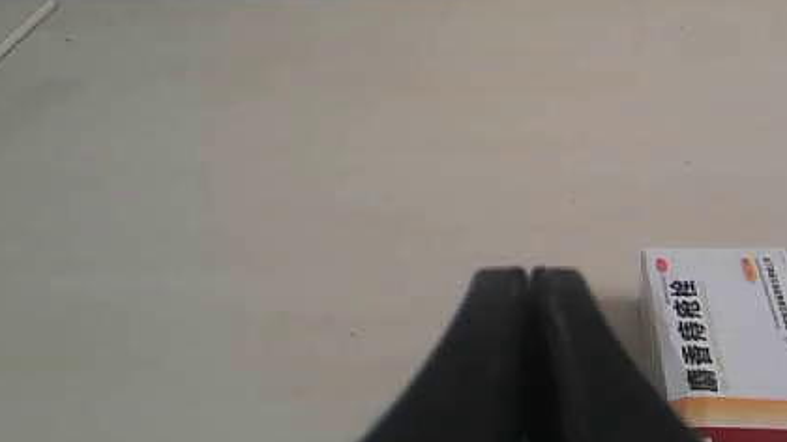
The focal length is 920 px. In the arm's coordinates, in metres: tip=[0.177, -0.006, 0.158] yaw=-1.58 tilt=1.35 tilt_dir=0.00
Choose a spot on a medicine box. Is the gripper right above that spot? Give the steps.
Medicine box: at (752, 371)
Going straight down, the gripper lands: below the picture
Gap right in the picture: about 0.068 m
Gap up in the picture: about 0.130 m
Picture right, in the arm's axes = (cos(yaw), sin(yaw)) = (cos(-1.58), sin(-1.58)) = (-0.009, -1.000)
Picture up, in the arm's axes = (-sin(yaw), cos(yaw)) = (1.000, -0.009)
Move = gap right * picture right + gap up * picture up = 0.068 * (-0.009, -1.000) + 0.130 * (1.000, -0.009) = (0.129, -0.069) m
Goal = tip + move = (0.177, -0.006) + (0.129, -0.069) = (0.306, -0.075) m
Length of the move = sqrt(0.129^2 + (-0.069)^2) = 0.146 m
Lined up (within 0.02 m)? 0.146 >= 0.02, so no
